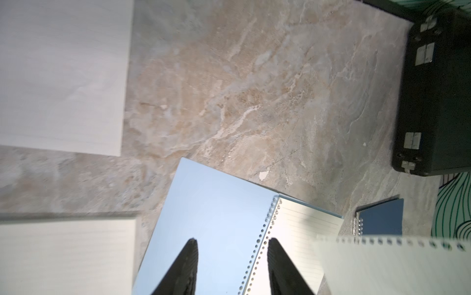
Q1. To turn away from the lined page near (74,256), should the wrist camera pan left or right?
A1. Right.

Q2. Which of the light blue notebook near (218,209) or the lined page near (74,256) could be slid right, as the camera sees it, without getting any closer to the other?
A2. The light blue notebook.

